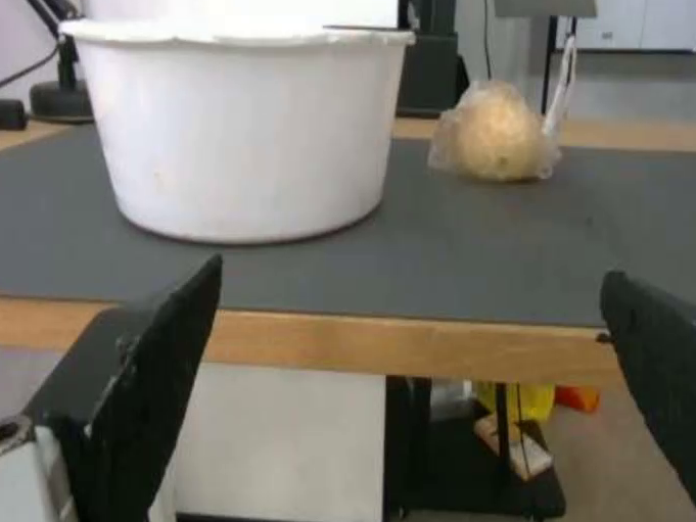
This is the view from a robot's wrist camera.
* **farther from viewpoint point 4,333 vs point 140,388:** point 4,333
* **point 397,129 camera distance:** 67.4 centimeters
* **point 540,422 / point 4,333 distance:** 151.0 centimeters
